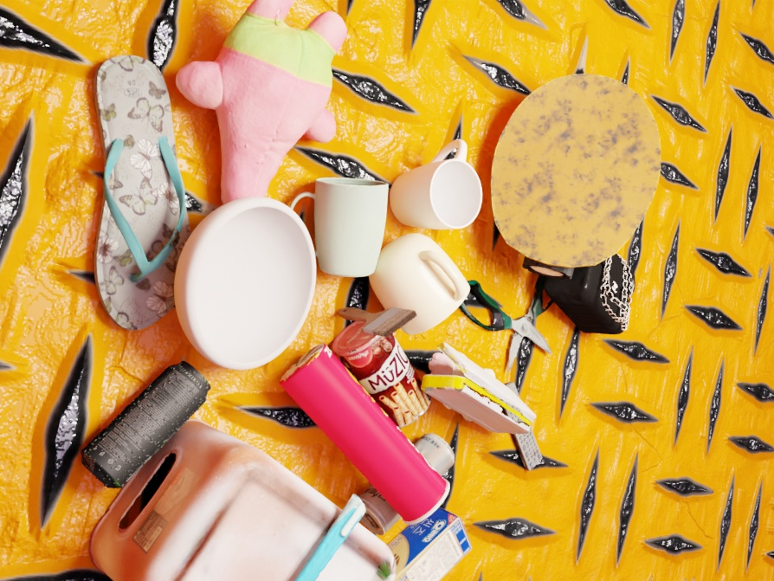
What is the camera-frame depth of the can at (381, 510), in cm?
98.0
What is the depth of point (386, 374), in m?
0.906
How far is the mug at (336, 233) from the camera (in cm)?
89.6
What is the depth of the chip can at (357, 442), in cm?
89.9
